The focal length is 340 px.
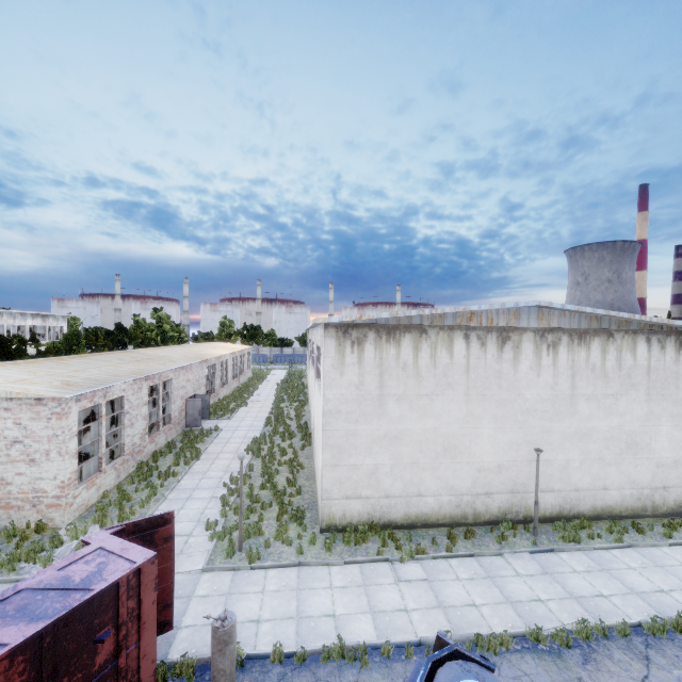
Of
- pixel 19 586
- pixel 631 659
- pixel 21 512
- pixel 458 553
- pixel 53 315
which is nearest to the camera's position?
pixel 19 586

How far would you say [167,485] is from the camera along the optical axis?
16.7 m

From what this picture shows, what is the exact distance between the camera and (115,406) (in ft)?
109

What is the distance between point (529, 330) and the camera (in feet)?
45.0

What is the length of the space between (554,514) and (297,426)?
704 inches

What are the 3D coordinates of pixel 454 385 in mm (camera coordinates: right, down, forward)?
(4462, 1739, 13406)

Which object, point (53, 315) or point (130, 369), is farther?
point (53, 315)

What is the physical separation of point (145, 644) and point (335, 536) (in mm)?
6834

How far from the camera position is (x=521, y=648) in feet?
27.3

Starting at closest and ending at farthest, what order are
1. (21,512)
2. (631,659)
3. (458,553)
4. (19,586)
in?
(19,586), (631,659), (458,553), (21,512)

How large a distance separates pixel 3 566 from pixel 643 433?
23649 millimetres

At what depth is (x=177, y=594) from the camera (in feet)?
32.3

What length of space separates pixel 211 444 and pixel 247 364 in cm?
3544

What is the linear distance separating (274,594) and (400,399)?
7.38 metres

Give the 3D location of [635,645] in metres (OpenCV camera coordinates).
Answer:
(7.32, 7.56, 8.48)

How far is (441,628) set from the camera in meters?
8.86

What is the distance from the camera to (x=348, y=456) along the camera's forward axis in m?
13.0

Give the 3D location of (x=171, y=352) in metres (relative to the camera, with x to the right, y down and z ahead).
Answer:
(-16.42, 1.08, 32.94)

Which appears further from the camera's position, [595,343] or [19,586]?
[595,343]

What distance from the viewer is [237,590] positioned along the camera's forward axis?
1000 centimetres

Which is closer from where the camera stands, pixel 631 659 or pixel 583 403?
pixel 631 659

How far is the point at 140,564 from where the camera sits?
6469 millimetres

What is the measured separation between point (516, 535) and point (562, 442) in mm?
4146
